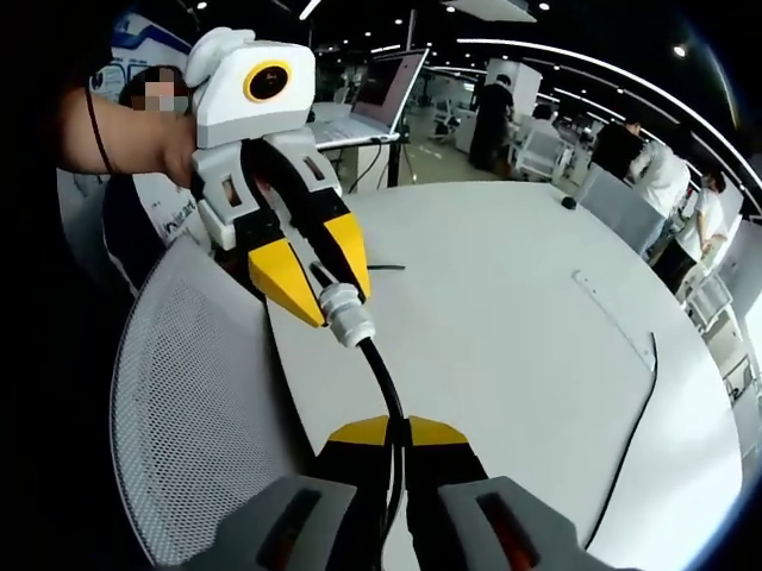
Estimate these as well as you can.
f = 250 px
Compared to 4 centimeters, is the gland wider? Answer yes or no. No.
